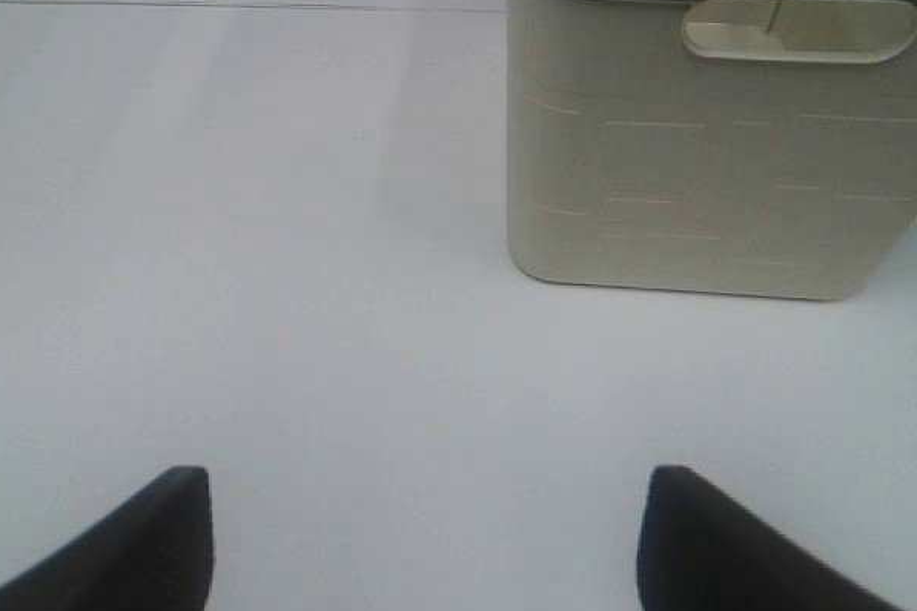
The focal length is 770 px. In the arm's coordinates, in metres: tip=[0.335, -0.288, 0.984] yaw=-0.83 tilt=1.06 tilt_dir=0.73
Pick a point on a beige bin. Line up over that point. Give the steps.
Beige bin: pixel (710, 142)
Going straight down, the gripper lands: below the picture
Gap right in the picture ≈ 0.146 m
Gap up in the picture ≈ 0.255 m
Picture right, in the arm's axes = (cos(yaw), sin(yaw)) = (cos(-0.83), sin(-0.83)) = (0.675, -0.738)
Picture up, in the arm's axes = (-sin(yaw), cos(yaw)) = (0.738, 0.675)
Move = gap right · picture right + gap up · picture up = 0.146 · (0.675, -0.738) + 0.255 · (0.738, 0.675) = (0.287, 0.064) m
Target = tip + move = (0.335, -0.288) + (0.287, 0.064) = (0.622, -0.224) m
Distance to move = √(0.287² + 0.064²) = 0.294 m
Lined up to begin with (within 0.02 m)? 0.294 ≥ 0.02, so no
